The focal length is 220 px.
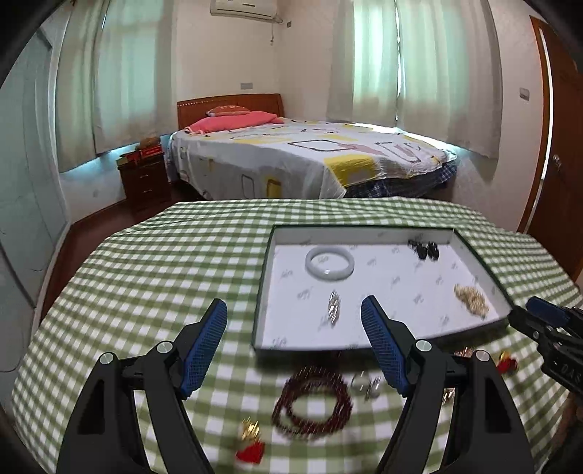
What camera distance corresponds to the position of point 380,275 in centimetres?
29.3

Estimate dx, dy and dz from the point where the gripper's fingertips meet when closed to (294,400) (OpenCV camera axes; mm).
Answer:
(0, 101, 30)

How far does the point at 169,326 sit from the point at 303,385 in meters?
0.17

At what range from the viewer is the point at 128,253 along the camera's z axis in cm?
34.3

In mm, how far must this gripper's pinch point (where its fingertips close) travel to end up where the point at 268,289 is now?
144

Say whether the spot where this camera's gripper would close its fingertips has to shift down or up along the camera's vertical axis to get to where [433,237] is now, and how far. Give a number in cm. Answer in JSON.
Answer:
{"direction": "up", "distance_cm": 4.7}

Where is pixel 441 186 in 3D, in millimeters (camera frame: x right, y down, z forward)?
(1197, -475, 1496)

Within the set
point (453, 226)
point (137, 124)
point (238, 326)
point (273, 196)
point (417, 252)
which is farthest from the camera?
point (137, 124)

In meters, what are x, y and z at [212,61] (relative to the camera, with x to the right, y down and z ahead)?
(-0.934, -2.068, 1.758)

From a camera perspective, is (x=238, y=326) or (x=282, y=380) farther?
(x=238, y=326)

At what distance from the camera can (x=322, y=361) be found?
0.597 feet

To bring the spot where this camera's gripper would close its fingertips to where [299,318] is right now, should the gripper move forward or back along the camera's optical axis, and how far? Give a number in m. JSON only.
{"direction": "forward", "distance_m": 0.108}

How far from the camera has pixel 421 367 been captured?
2.49 inches

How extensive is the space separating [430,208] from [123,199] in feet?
8.39

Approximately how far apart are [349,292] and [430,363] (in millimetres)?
211

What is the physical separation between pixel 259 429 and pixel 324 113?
2.56 m

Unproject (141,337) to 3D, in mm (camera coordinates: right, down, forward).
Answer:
(-182, 110, 203)

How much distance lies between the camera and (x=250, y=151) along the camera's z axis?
80.1cm

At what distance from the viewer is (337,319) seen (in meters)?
0.23

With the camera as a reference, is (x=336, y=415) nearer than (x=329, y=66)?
Yes

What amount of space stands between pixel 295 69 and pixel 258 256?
9.141 feet

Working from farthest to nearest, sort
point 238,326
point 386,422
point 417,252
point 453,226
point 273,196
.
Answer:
point 273,196 → point 453,226 → point 417,252 → point 238,326 → point 386,422

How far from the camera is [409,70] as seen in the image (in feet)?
3.90

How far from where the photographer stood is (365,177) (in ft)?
2.17

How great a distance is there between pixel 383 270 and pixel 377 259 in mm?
25

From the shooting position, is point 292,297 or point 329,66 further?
point 329,66

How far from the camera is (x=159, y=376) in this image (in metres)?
0.06
